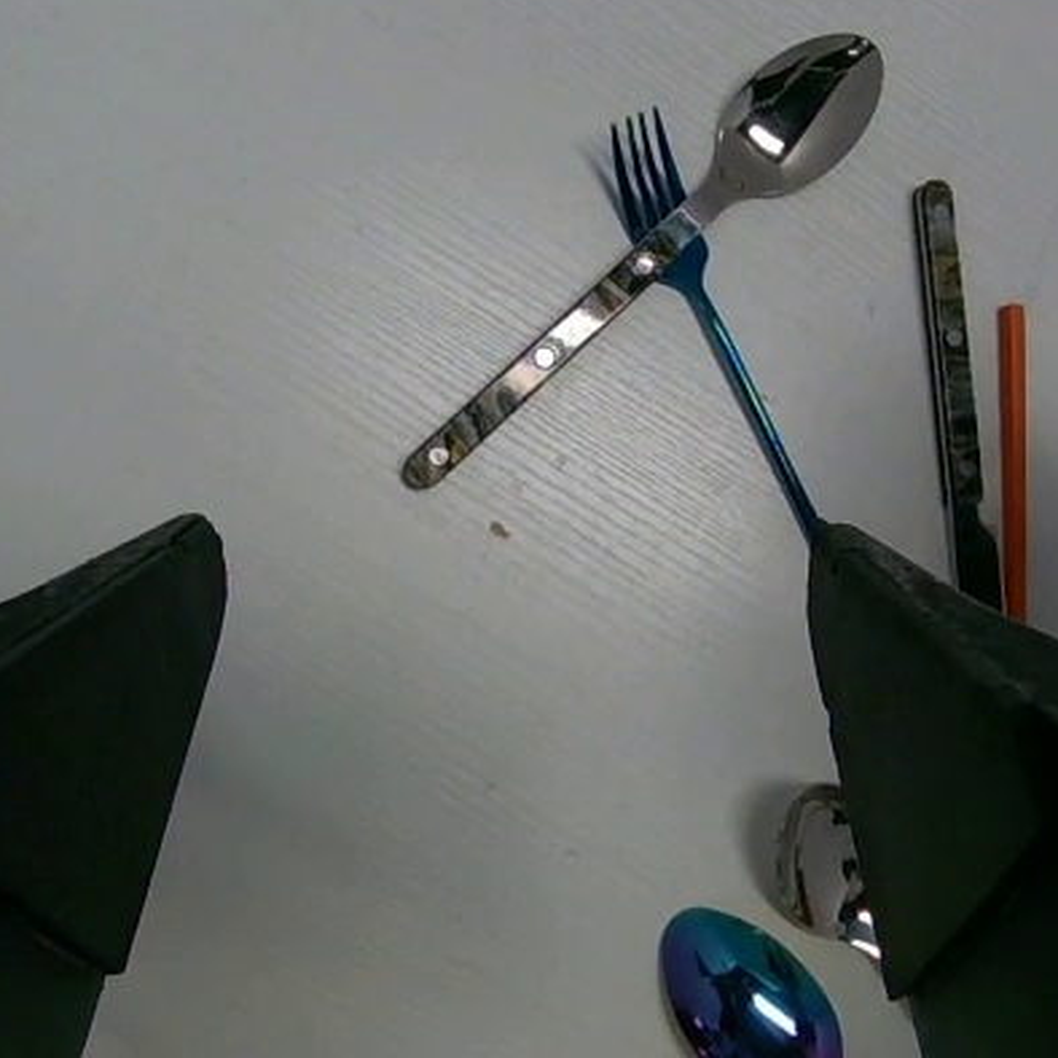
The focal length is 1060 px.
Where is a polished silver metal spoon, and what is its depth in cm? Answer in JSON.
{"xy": [823, 895], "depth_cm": 32.7}
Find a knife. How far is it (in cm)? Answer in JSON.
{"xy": [935, 213], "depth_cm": 37.6}
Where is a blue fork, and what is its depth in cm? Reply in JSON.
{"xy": [651, 183], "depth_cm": 35.9}
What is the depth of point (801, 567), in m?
0.359
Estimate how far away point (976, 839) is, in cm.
8.9
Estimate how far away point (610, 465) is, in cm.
35.0
